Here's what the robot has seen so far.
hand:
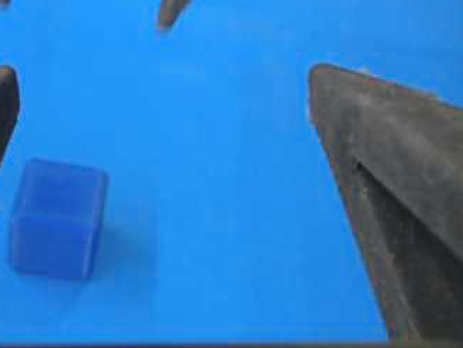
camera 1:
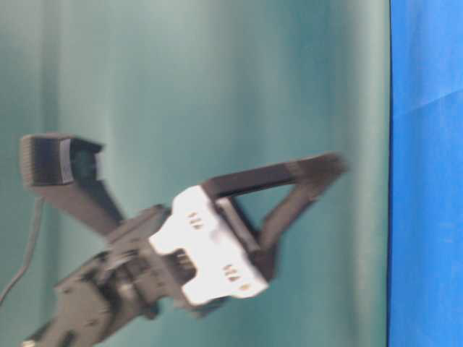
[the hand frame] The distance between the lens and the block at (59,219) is 16 inches.
